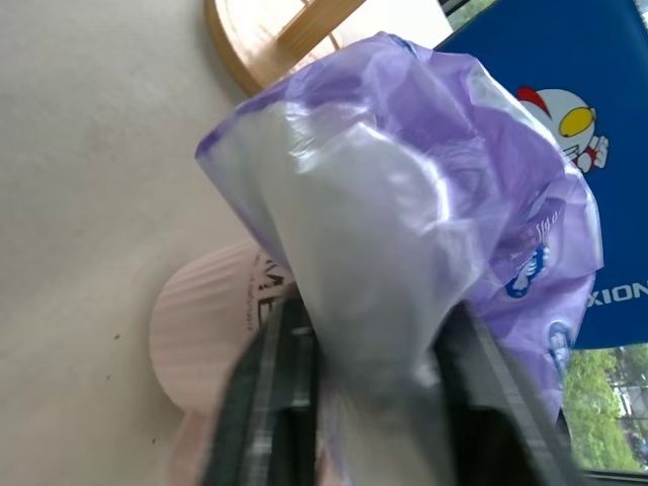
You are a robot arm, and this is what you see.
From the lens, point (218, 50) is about 0.251 meters away.
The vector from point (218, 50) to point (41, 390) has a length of 0.209 meters.
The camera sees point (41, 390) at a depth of 0.142 meters.
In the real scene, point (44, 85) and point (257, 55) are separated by 0.130 meters, point to point.
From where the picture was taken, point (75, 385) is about 0.150 meters away.
